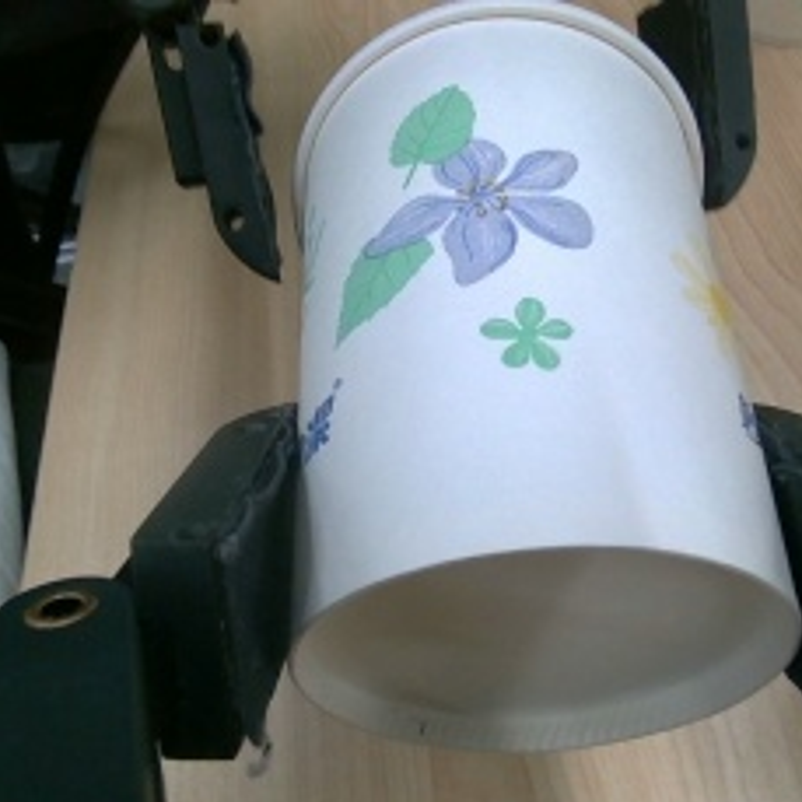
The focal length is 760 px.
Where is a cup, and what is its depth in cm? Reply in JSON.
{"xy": [541, 436], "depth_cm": 7.3}
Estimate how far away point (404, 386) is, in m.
0.08
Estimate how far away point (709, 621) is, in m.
0.08
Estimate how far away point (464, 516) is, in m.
0.07
